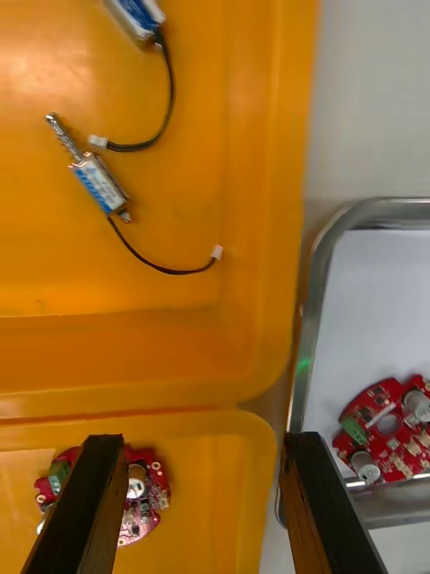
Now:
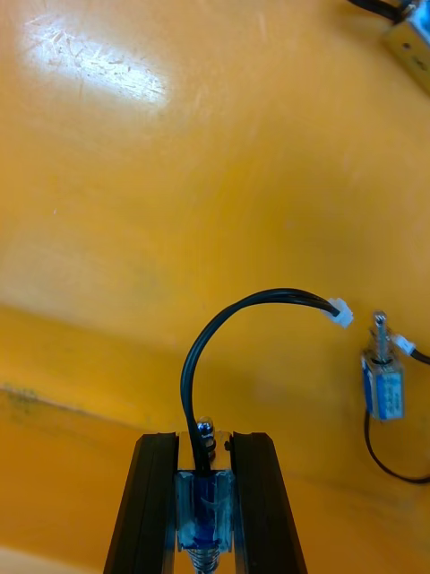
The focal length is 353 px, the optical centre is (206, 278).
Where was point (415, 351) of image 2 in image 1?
[108, 143]
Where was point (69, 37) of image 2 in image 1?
out of view
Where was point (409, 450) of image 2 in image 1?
[184, 249]
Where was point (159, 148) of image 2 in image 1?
out of view
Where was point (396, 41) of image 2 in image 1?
out of view
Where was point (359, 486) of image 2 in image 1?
[168, 304]
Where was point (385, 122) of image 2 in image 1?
out of view
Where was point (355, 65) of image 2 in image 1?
out of view
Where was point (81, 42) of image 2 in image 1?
out of view
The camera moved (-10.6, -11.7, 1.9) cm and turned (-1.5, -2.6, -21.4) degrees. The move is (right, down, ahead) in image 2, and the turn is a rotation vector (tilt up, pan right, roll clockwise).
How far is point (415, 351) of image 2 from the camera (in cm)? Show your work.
Same point in image 1: (108, 143)
Lens distortion: small
Corrected for the turn = (108, 143) rotated by (1.5, 2.6, 21.4) degrees = (181, 110)
Parallax in y = 110 − 351 = -241 px
Pixels from centre = 110 − 278 = -168 px
Depth = (focal length × move down − pixels from centre × move ahead) / parallax = (353 × (-11.7) − (-168) × 1.9) / (-241) = (-4130.1 − (-319.2)) / (-241) = -3810.9 / (-241) = 15.8 cm
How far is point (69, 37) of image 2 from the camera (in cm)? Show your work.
Same point in image 1: out of view, so can't triangulate
Depth by eye ≈ 12.2 cm
